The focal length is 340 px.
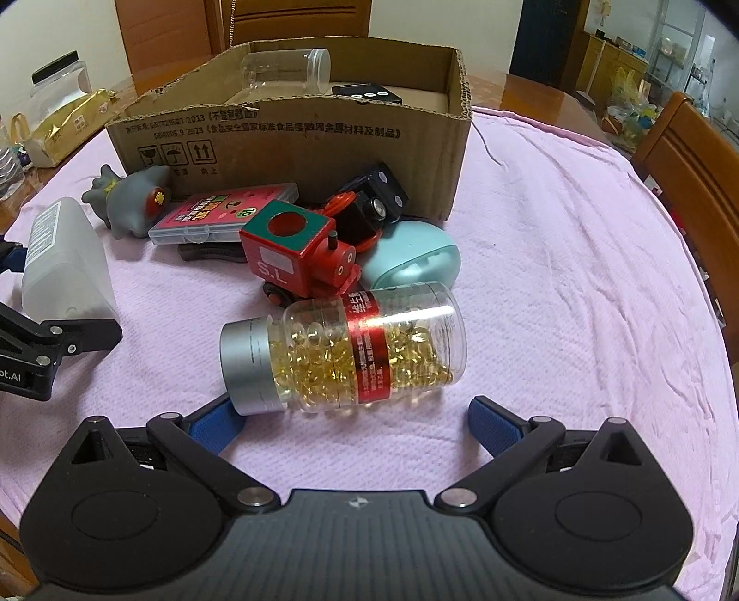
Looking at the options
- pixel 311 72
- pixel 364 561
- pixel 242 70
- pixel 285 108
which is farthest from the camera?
pixel 242 70

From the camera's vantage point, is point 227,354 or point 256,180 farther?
point 256,180

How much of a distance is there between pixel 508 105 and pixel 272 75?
305 millimetres

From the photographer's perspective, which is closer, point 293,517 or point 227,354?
point 293,517

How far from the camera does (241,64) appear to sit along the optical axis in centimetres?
31.0

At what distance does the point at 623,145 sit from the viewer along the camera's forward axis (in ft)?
7.000

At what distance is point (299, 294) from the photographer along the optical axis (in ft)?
0.528

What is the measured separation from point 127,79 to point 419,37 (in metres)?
1.689

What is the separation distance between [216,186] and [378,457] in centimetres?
20.2

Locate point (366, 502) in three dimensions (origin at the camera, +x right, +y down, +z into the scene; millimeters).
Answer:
(2, 33, 55)

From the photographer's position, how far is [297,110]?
16.2cm

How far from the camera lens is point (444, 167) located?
0.175 m

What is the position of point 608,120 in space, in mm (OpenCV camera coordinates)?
(2405, -1882, 2228)

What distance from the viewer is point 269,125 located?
17.2 cm

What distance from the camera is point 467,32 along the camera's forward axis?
4.514 feet

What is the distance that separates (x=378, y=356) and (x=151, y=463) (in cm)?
8.4

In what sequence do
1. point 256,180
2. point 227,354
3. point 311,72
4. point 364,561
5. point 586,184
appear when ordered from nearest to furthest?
1. point 364,561
2. point 227,354
3. point 256,180
4. point 586,184
5. point 311,72

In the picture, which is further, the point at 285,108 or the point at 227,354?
the point at 285,108

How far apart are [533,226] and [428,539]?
23.4 cm

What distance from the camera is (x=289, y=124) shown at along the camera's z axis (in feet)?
0.556

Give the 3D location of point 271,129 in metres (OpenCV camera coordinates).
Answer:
(-0.050, -0.108, 0.174)

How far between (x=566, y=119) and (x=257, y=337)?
0.511 m

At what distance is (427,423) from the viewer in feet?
0.487
